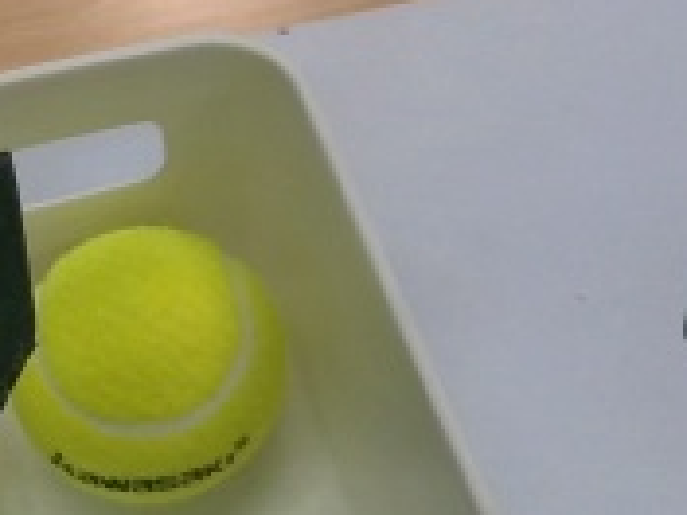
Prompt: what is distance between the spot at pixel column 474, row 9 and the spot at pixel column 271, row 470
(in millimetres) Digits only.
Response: 204

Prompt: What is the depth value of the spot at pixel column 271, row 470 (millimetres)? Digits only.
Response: 231

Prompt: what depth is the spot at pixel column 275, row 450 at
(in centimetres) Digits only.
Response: 23.4

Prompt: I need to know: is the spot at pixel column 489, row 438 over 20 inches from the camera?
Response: no

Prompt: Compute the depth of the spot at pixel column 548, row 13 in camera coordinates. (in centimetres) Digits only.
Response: 34.4

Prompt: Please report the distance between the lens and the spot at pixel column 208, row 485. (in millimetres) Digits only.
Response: 205

